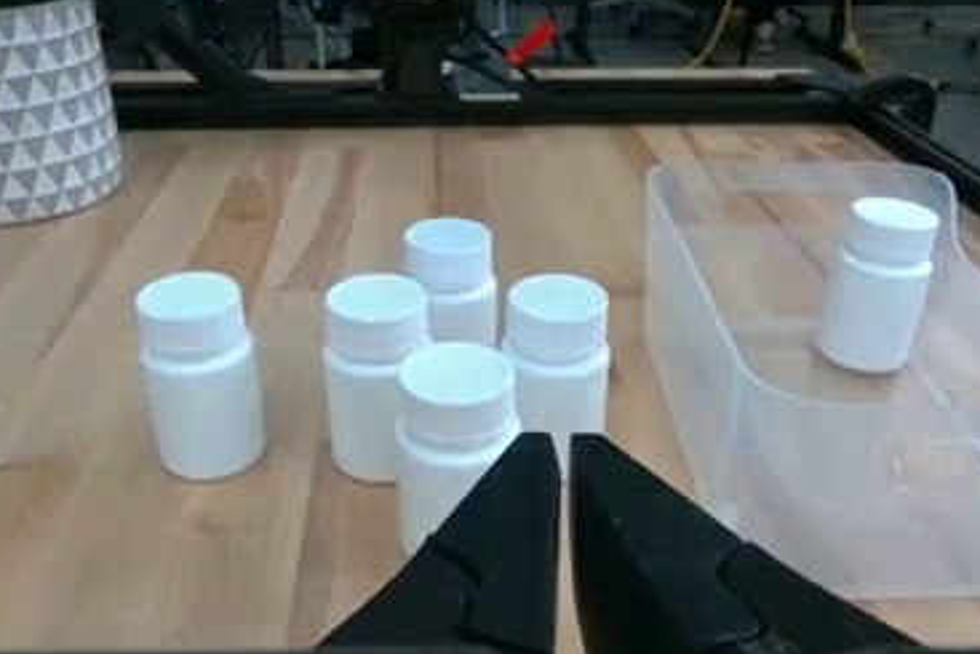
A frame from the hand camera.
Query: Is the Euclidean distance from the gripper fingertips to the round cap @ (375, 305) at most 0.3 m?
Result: yes
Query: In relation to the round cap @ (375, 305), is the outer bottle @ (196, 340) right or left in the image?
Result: left
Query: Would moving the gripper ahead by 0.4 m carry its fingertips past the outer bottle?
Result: yes
